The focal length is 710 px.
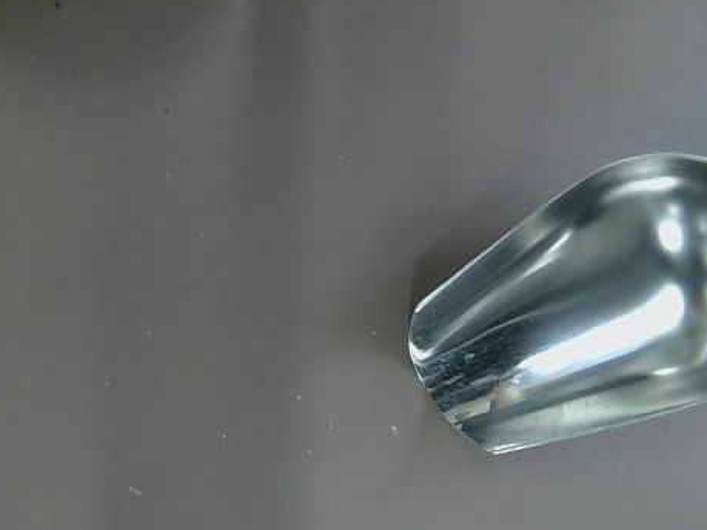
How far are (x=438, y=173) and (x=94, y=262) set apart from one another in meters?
0.156

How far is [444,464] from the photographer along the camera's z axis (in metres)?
0.312

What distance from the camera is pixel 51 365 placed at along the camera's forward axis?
0.316m

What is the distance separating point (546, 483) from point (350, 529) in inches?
3.51

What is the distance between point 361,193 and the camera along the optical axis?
0.311m

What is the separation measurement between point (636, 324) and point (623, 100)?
97 millimetres

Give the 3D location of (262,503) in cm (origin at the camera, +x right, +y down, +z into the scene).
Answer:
(-4.1, 10.6, 31.4)

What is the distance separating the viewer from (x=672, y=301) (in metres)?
0.282

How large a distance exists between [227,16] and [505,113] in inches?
4.99

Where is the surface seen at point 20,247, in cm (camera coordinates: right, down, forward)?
(-14.7, -0.8, 31.6)

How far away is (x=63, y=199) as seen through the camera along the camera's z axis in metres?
0.315

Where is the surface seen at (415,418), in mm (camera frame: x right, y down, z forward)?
(27, 68, 312)

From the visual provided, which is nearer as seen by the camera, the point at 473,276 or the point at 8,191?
the point at 473,276

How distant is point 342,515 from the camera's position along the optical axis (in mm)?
313

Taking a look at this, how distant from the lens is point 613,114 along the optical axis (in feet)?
1.009

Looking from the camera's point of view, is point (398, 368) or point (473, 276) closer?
point (473, 276)

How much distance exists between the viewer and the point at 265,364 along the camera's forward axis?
0.313 metres

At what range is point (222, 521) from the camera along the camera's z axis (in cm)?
31.4

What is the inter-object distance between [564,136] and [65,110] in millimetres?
217

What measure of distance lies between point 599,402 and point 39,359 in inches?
9.52

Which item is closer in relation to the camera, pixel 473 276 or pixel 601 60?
pixel 473 276
